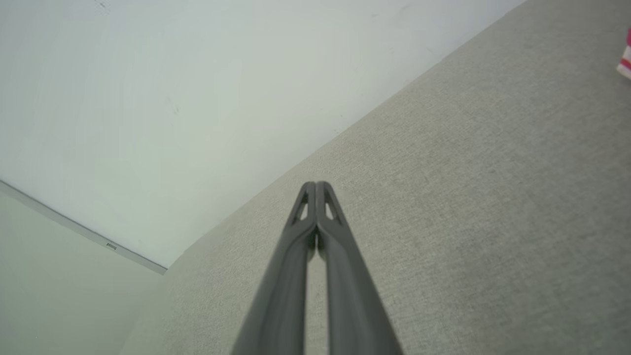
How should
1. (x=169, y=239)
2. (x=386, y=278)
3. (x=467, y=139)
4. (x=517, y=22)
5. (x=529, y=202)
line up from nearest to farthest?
(x=529, y=202), (x=386, y=278), (x=467, y=139), (x=517, y=22), (x=169, y=239)

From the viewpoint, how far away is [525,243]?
0.141 metres

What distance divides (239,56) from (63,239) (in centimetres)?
99.8

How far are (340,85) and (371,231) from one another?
16.51 inches

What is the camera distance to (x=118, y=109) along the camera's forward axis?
0.622 m

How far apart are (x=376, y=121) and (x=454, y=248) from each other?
9.78 inches

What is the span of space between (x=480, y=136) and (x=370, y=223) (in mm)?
126

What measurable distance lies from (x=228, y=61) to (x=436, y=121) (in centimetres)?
46.8

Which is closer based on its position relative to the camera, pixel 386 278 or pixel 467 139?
pixel 386 278

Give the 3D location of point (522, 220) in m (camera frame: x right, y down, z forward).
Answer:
(0.134, 0.030, 0.150)

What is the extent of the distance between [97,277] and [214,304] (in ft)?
3.071

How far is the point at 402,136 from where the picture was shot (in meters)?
0.291

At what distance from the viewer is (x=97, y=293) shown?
35.65 inches

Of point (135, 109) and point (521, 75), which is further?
point (135, 109)

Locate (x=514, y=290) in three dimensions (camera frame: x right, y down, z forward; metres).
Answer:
(0.115, 0.067, 0.132)

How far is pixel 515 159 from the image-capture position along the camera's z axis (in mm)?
177

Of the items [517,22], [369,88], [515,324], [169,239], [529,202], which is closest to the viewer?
[515,324]

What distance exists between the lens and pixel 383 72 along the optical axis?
0.534 m

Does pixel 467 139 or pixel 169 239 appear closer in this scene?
pixel 467 139

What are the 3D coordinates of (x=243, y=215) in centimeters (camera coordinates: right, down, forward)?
(-14.7, 8.9, 50.6)

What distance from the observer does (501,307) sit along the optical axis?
0.430 ft

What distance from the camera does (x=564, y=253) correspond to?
12.7 cm

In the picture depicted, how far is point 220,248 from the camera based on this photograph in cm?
47.2
